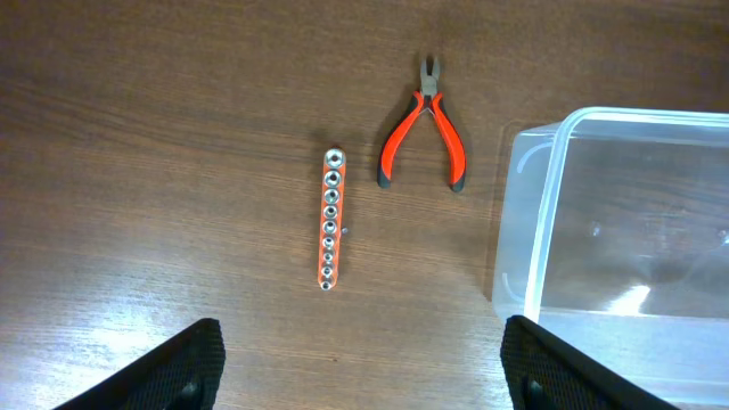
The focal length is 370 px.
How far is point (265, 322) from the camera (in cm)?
33.9
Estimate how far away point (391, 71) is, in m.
0.30
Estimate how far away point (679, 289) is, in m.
0.34
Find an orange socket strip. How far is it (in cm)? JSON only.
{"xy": [335, 161], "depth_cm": 29.9}
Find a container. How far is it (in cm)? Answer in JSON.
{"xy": [613, 255], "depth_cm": 33.3}
